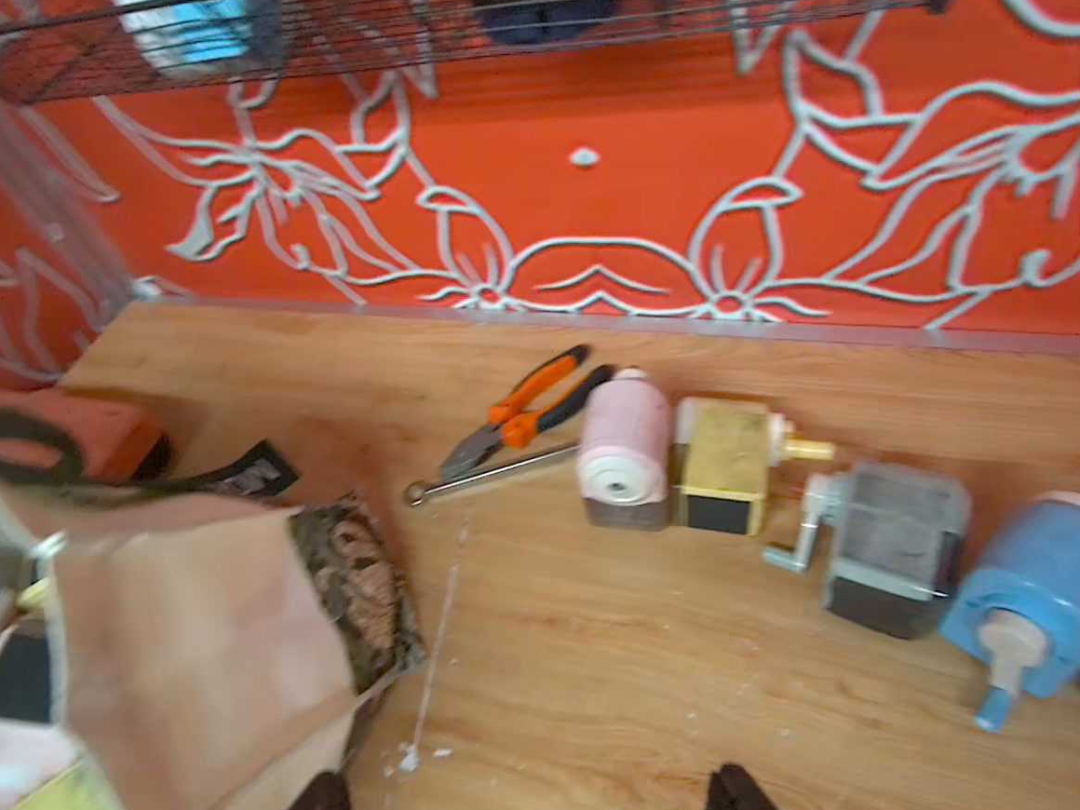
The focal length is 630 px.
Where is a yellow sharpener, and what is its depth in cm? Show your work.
Position in the image: (733, 438)
Endpoints: (746, 535), (758, 403)
Size in the image = sqrt((758 - 746)^2 + (535 - 403)^2) = 133 px
True size ≈ 8.5 cm
Distance = focal length * true size / size in the image = 630 * 8.5 / 133 = 40.3 cm
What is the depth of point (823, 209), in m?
0.490
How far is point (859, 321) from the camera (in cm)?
54.6
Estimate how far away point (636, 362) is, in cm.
54.6
